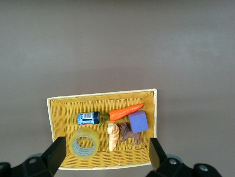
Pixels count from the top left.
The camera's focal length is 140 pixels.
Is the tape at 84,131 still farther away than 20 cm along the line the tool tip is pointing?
Yes
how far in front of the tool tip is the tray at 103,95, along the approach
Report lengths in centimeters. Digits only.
34.1
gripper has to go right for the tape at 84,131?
No
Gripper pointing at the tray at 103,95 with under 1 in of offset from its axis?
No
